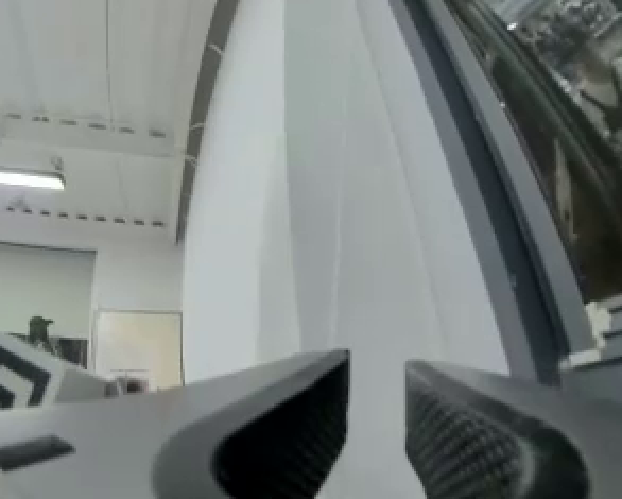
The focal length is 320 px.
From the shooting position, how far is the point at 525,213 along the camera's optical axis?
0.33m

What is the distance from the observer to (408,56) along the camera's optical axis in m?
0.45

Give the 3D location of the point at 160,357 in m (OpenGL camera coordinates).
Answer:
(-1.535, -1.107, -3.226)

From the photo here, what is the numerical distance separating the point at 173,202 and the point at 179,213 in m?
0.29

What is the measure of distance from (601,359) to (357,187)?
31.1cm

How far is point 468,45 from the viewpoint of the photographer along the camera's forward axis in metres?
0.39

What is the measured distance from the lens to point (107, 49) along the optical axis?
1.56 m

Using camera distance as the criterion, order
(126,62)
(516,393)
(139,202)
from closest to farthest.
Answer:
1. (516,393)
2. (126,62)
3. (139,202)

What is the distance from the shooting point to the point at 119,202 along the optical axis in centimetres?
328.8

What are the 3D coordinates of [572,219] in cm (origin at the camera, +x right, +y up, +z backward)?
(28.6, 2.4, -28.1)

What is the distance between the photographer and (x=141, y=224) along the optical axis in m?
3.68

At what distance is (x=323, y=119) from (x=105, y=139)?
2.54m

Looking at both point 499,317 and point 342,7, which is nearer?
point 499,317

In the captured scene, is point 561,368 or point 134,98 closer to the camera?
point 561,368

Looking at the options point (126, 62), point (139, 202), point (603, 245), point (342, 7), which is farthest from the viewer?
point (139, 202)

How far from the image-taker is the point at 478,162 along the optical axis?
0.36 meters

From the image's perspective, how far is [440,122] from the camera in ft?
1.30

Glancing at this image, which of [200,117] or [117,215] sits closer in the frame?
[200,117]

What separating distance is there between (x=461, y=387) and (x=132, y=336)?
3.74m

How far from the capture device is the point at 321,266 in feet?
0.88

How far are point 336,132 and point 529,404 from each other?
31.3cm

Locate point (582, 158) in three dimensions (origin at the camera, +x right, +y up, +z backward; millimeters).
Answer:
(298, 94, -264)

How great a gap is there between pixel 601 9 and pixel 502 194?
0.27m
